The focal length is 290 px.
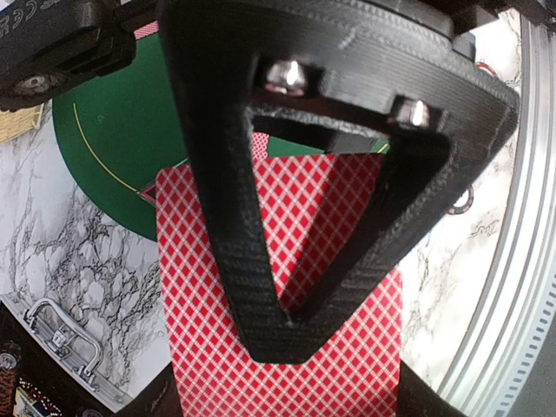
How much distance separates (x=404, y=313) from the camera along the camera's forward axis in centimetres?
24.2

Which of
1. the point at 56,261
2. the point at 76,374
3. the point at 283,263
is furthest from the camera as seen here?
the point at 56,261

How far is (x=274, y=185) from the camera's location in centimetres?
6.9

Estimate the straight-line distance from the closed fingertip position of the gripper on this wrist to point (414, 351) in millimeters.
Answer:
207

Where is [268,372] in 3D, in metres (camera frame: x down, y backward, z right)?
(0.042, -0.070, -0.004)

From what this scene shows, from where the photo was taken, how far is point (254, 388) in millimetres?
70

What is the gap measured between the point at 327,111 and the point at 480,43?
36.2 centimetres

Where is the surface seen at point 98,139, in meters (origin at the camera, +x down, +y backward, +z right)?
(-0.079, -0.259, -0.194)

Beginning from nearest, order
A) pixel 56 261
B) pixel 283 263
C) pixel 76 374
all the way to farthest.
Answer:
pixel 283 263, pixel 76 374, pixel 56 261

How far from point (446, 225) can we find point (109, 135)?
34.4cm

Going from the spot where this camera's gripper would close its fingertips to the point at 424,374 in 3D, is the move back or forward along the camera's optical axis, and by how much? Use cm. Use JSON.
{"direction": "forward", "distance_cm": 14.5}

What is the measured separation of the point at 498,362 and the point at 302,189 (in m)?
0.332

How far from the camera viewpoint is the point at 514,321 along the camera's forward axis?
9.33 inches

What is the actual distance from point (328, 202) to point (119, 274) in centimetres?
25.8

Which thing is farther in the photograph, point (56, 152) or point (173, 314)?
point (56, 152)

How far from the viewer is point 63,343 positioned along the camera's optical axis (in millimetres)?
228

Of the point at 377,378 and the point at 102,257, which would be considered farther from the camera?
the point at 102,257

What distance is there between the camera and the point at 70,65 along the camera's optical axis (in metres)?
0.067

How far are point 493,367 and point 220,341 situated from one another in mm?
327

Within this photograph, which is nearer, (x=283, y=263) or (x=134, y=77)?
(x=283, y=263)

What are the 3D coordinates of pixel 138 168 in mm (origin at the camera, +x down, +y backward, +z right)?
(-43, -255, -138)

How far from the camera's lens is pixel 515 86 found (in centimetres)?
25.1

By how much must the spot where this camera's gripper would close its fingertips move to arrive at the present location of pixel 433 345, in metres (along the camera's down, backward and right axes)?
(0.074, -0.146, 0.145)

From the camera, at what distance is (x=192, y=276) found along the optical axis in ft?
0.233

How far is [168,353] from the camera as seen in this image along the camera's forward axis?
24.6 cm

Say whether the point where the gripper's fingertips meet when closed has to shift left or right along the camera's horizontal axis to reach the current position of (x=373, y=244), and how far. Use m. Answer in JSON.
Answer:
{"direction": "right", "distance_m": 0.017}

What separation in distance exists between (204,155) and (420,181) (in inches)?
1.62
